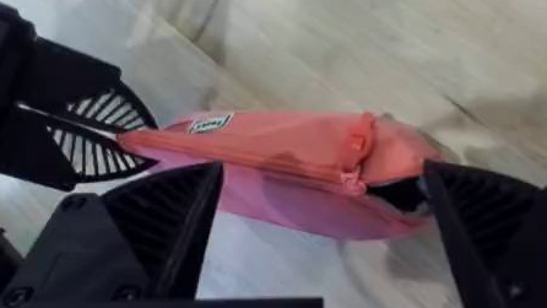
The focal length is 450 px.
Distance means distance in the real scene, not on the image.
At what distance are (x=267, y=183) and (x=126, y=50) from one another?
23.1 centimetres

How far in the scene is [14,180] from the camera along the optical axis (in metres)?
0.488

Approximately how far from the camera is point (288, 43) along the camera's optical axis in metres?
0.358

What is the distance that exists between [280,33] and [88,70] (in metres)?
0.144

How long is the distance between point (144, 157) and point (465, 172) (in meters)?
0.228

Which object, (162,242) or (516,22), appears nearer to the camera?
(162,242)

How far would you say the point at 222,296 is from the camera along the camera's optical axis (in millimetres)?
396

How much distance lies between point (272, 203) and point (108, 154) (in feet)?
0.416

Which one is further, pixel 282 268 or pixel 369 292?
pixel 282 268

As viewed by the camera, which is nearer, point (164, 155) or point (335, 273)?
point (164, 155)

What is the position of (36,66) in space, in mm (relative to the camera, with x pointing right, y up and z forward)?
(-146, 55, 291)

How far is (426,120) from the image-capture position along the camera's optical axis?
318 millimetres

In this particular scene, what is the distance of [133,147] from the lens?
1.020 feet

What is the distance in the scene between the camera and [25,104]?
0.291 m

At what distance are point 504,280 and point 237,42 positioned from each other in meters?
0.310

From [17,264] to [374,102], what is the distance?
15.50 inches

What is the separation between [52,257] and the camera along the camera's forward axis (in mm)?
127

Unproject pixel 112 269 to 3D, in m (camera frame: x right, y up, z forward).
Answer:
(-0.041, -0.029, 0.121)

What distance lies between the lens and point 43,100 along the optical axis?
11.49 inches

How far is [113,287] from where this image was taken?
115 mm

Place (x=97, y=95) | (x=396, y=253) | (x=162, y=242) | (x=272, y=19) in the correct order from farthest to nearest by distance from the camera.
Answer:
(x=272, y=19) > (x=396, y=253) > (x=97, y=95) > (x=162, y=242)

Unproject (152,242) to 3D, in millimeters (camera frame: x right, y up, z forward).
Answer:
(-35, -26, 139)

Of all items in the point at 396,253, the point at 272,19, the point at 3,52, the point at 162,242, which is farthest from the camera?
the point at 272,19
